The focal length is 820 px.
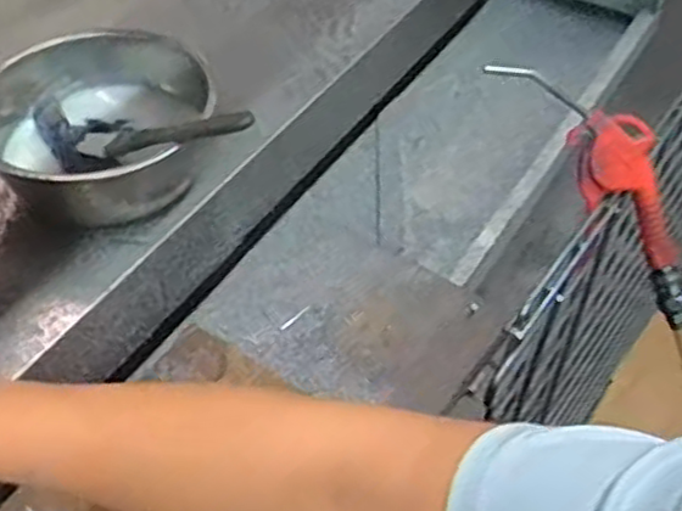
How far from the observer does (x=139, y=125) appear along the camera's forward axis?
0.702m

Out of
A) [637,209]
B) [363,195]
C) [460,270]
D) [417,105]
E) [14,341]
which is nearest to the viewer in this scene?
[14,341]

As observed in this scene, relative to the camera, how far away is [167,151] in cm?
61.3

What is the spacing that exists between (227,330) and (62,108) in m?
0.239

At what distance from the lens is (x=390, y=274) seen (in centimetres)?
70.5

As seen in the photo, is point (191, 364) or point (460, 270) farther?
point (460, 270)

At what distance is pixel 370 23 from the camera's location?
2.844 feet

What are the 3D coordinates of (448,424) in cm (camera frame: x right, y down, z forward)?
(5.0, 7.8, 37.9)

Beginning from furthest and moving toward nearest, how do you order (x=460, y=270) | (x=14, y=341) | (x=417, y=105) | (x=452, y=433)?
(x=417, y=105) > (x=460, y=270) > (x=14, y=341) > (x=452, y=433)

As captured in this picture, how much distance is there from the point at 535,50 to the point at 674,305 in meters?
0.566

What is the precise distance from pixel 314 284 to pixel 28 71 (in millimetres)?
308

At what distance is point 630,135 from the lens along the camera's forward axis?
63.7 cm

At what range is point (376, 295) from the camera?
2.254ft

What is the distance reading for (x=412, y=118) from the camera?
3.182 ft

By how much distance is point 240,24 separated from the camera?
0.878 meters

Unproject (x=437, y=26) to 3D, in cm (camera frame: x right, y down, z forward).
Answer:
(10.3, -24.4, 87.0)

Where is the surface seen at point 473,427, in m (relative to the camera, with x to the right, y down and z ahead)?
(0.060, 0.079, 0.375)

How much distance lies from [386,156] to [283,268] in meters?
0.262

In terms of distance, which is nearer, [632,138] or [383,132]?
[632,138]

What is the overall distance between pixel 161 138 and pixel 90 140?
7.5 cm

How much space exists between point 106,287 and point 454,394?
0.276 m

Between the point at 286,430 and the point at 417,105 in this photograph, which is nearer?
the point at 286,430

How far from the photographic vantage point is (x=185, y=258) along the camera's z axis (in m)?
0.693
